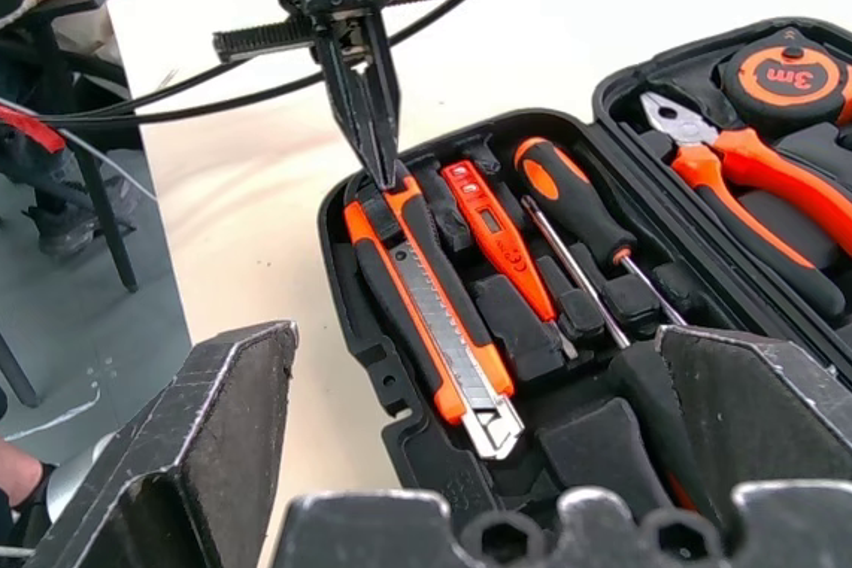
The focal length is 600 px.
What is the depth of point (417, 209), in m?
0.267
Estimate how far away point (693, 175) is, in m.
0.264
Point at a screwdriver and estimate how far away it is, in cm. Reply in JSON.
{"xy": [494, 230], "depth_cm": 26.8}
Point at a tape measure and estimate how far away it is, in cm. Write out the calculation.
Position in the image: (785, 87)
Edges: (737, 53), (842, 123)
Apparent span = √((842 − 737)² + (123 − 53)²) = 126 px
Real span ≈ 6.3 cm
Distance = focal length × real span ÷ apparent span = 600 × 6.3 ÷ 126 = 30.0 cm
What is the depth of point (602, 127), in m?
0.291
